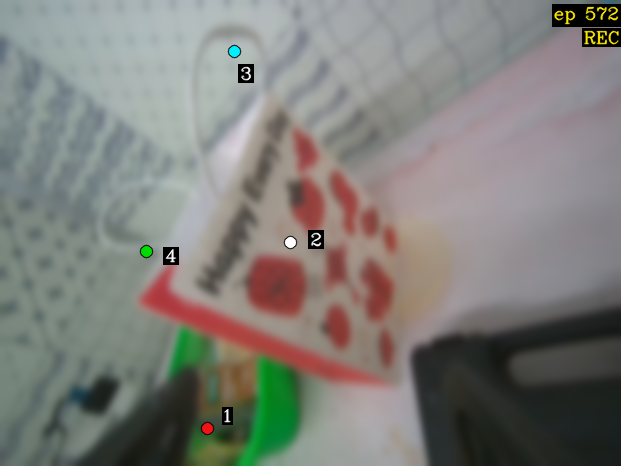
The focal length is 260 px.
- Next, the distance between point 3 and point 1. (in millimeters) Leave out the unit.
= 555
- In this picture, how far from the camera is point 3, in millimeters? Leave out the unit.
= 453
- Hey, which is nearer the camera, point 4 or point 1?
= point 1
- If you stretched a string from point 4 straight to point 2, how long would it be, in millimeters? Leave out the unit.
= 870
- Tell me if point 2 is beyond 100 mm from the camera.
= yes
